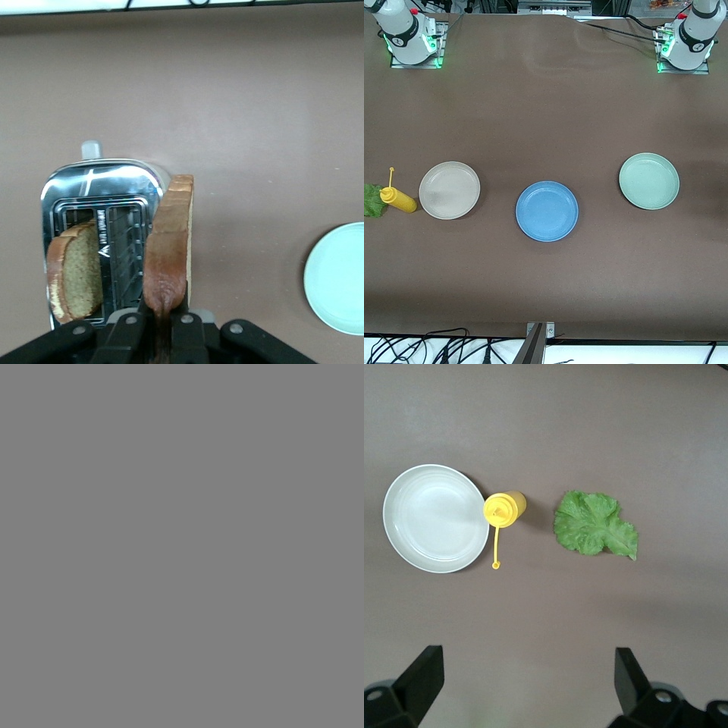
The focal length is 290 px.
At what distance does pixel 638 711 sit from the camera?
0.096 meters

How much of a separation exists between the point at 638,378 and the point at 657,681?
0.569 m

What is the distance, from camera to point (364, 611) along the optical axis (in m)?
0.614

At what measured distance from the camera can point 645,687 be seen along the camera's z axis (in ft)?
0.370

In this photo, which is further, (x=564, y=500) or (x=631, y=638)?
(x=631, y=638)

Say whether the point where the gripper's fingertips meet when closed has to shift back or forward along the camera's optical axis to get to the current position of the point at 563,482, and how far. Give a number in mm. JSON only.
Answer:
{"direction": "forward", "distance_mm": 360}

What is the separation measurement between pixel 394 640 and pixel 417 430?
0.431m

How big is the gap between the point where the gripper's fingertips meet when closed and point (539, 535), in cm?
39.3

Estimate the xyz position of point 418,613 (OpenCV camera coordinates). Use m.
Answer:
(-0.263, 0.138, 0.604)

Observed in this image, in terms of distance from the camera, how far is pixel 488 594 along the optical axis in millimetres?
582

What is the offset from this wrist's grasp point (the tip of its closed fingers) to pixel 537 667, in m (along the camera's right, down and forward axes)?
(-0.009, 0.193, 0.445)

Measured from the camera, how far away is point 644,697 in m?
0.107

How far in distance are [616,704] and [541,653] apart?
0.645ft

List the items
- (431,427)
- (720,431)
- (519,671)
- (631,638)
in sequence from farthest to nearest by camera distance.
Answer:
1. (519,671)
2. (631,638)
3. (431,427)
4. (720,431)

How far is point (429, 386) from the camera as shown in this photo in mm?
508

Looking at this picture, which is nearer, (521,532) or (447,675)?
(521,532)

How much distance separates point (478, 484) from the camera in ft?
1.763

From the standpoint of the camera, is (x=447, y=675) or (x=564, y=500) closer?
(x=564, y=500)

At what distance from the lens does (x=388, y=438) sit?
1.749 ft

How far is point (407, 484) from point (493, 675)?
0.420 metres

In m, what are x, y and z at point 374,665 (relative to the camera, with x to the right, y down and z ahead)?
(-0.374, 0.261, 0.640)

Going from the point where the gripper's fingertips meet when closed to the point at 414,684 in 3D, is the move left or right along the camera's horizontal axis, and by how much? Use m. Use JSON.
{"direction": "left", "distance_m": 0.045}

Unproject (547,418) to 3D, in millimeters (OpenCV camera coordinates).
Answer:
(2, -218, 503)

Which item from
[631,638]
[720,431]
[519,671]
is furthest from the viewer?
[519,671]

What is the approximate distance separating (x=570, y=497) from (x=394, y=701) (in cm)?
44.5

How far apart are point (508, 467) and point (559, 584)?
9.31 inches

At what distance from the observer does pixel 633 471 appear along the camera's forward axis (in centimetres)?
50.9
